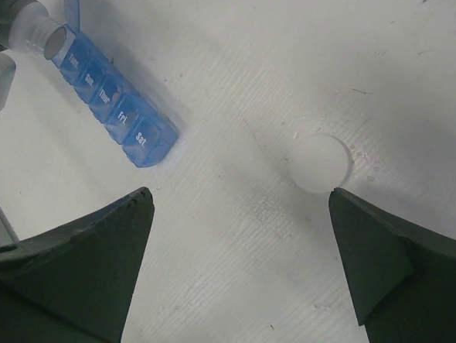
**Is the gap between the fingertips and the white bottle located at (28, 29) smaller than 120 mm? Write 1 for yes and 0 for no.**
0

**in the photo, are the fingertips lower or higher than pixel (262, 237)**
higher

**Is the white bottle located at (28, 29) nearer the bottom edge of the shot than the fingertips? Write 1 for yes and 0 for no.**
0

